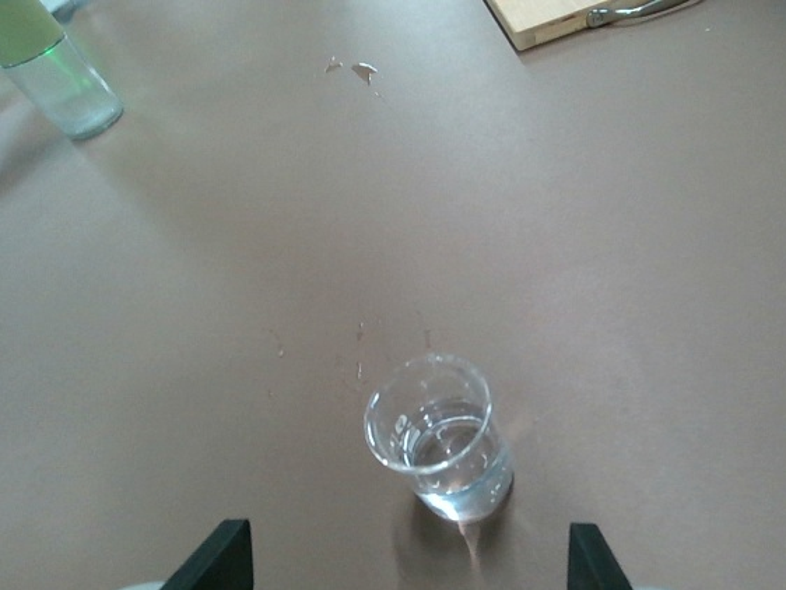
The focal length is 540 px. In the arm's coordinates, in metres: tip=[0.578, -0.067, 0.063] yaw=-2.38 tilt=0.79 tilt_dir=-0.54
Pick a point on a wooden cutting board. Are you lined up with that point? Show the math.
Wooden cutting board: pixel (533, 21)
Going straight down, the gripper lands at: (466, 581)
Error right in the picture ≈ 0.073 m
Error up in the picture ≈ 0.424 m
Picture right, in the arm's axes = (cos(yaw), sin(yaw)) = (cos(-2.38), sin(-2.38)) = (-0.724, -0.690)
Picture up, in the arm's axes = (-sin(yaw), cos(yaw)) = (0.690, -0.724)
Move = error right × picture right + error up × picture up = 0.073 × (-0.724, -0.690) + 0.424 × (0.690, -0.724) = (0.240, -0.357) m
Target = tip + move = (0.578, -0.067) + (0.240, -0.357) = (0.818, -0.424) m
Distance to move = √(0.240² + (-0.357)²) = 0.430 m
Lined up (within 0.02 m)? 0.430 ≥ 0.02, so no
